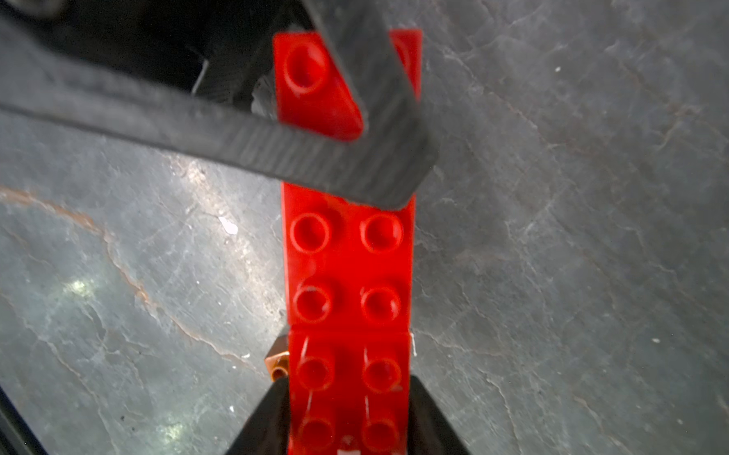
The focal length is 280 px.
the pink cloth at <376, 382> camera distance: not visible
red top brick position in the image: <347, 261>
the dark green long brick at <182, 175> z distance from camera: no dark green long brick in view
